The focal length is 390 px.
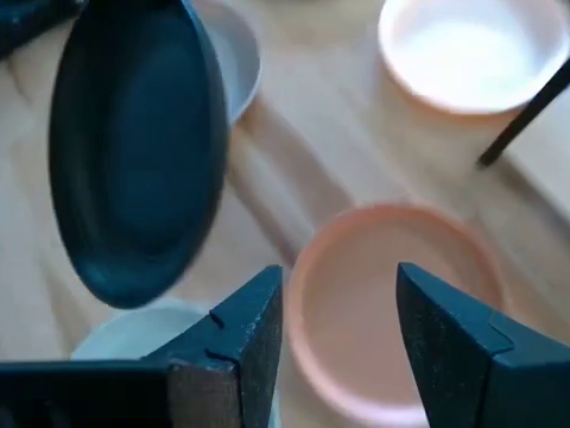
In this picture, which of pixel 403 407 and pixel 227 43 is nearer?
pixel 403 407

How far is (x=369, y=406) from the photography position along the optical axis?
1.052ft

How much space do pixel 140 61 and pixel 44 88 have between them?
28.5cm

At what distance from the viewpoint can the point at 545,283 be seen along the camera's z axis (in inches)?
13.02

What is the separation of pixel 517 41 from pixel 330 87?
0.667 feet

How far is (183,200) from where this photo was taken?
0.216 metres

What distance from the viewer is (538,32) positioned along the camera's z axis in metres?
0.386

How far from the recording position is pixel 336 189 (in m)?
0.379

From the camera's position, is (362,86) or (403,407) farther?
(362,86)

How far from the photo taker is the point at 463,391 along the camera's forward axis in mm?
68

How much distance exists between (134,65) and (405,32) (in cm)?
29.8

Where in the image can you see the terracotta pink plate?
(388,296)

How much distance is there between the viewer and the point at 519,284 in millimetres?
333

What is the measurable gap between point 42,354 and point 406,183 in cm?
38.5

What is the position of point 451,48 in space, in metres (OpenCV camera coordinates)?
(0.178, -0.177, 0.400)

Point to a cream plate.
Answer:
(474, 50)

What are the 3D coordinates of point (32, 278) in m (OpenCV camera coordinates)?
(-0.252, 0.065, 0.395)

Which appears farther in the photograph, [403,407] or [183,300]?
[183,300]

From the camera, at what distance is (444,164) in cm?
37.1
